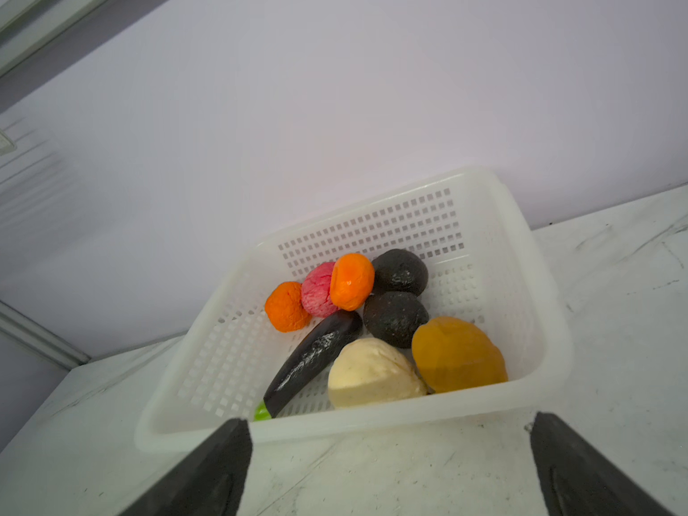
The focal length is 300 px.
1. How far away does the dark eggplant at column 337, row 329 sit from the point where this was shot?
13.2 inches
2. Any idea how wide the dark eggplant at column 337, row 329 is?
1.4 inches
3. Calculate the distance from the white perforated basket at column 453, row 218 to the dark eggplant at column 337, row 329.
7.4 inches
